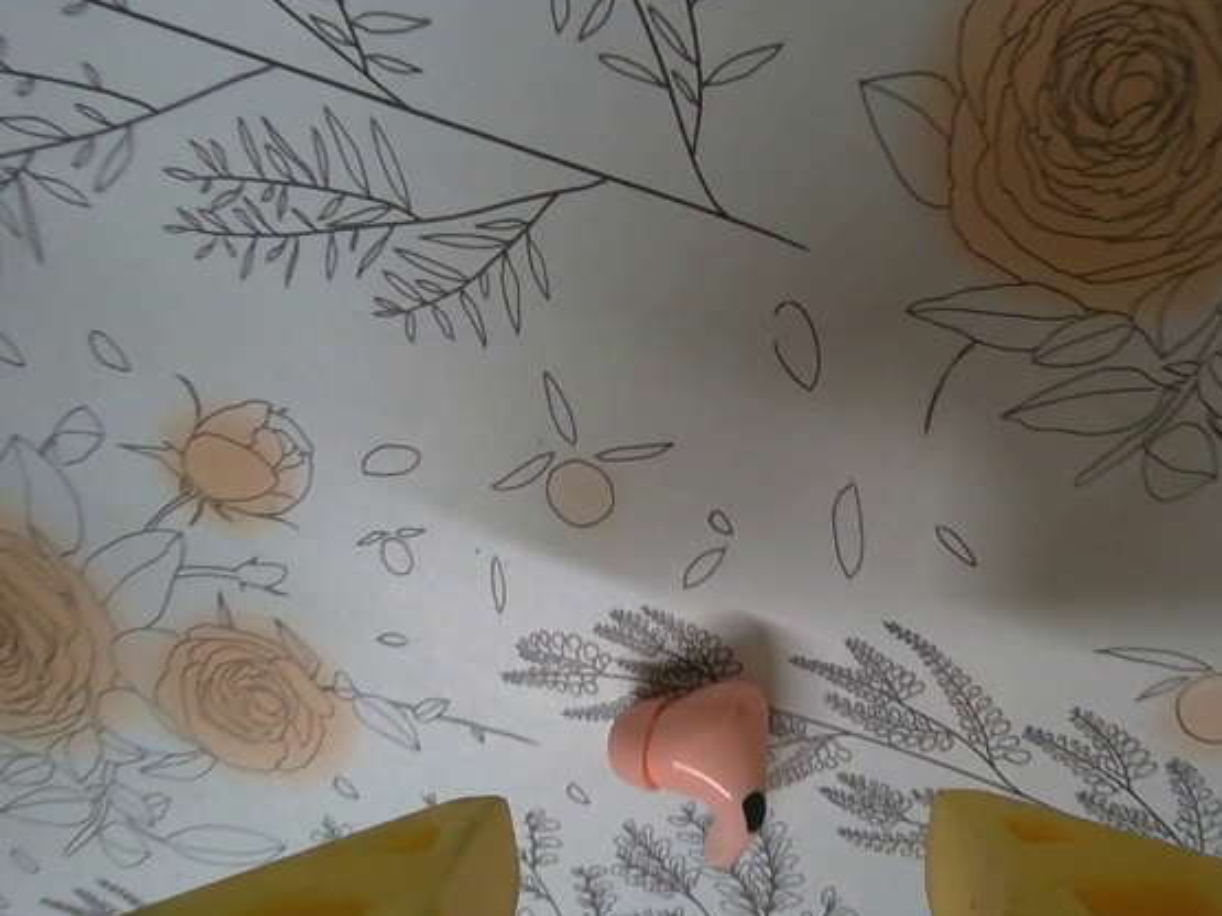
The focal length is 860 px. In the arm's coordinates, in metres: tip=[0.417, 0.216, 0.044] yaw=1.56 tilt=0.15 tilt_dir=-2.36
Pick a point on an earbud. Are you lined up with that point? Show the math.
Earbud: pixel (696, 745)
Going straight down, the gripper lands at: (734, 733)
Offset right in the picture: about -0.004 m
Offset up in the picture: about -0.002 m
Picture right, in the arm's axes = (cos(yaw), sin(yaw)) = (cos(1.56), sin(1.56)) = (0.011, 1.000)
Picture up, in the arm's axes = (-sin(yaw), cos(yaw)) = (-1.000, 0.011)
Move = offset right * picture right + offset up * picture up = -0.004 * (0.011, 1.000) + (-0.002) * (-1.000, 0.011) = (0.002, -0.004) m
New position = tip + move = (0.417, 0.216) + (0.002, -0.004) = (0.419, 0.212) m
Length of the move = sqrt(0.002^2 + (-0.004)^2) = 0.004 m
Lined up (within 0.02 m)? 0.004 < 0.02, so yes
